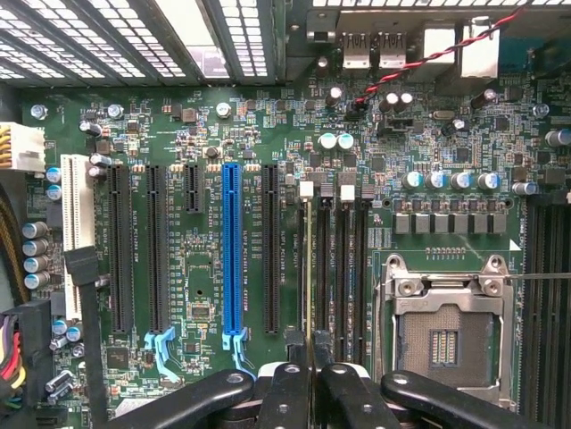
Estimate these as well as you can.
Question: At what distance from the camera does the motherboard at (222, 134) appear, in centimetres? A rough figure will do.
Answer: 19cm

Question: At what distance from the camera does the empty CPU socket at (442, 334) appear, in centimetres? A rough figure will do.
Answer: 19cm

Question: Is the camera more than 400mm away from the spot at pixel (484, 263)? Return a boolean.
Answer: false

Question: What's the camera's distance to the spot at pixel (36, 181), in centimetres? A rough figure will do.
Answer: 19cm

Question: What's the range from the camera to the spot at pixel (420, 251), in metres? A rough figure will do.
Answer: 0.19m

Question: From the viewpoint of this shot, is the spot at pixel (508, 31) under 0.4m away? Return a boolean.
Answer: true

